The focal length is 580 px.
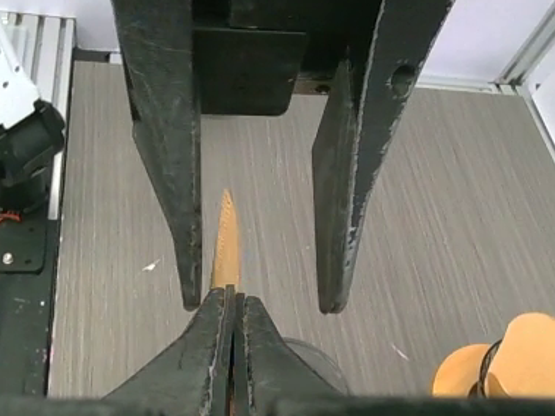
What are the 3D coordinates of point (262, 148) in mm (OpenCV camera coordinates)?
(-20, -78, 764)

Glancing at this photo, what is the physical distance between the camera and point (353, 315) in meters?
0.653

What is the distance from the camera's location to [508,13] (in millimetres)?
912

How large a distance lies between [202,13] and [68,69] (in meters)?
0.642

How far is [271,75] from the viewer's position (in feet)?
0.672

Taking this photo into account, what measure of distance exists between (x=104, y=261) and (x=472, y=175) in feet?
1.706

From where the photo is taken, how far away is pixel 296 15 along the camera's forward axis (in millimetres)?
178

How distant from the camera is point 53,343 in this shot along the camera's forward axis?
55.3 centimetres

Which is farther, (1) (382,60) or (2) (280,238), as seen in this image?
(2) (280,238)

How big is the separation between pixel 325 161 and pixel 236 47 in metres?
0.048

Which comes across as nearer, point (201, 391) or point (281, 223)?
point (201, 391)

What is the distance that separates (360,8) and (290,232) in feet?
1.749

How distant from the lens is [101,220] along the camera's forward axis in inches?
25.43

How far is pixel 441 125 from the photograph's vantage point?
873 mm

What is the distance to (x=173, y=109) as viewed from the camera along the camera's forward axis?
164 mm

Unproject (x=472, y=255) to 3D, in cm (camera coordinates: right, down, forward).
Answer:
(24.8, 6.1, 74.4)

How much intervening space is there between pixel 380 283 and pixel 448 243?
122 millimetres

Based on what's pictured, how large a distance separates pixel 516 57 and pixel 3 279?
0.857 m

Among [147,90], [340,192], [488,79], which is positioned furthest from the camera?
[488,79]

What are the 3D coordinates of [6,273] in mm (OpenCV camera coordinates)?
(-283, 68, 579)

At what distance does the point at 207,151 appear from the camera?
29.15 inches

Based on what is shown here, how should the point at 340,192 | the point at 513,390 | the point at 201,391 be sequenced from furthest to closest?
the point at 513,390 > the point at 340,192 > the point at 201,391

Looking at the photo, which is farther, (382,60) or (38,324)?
(38,324)
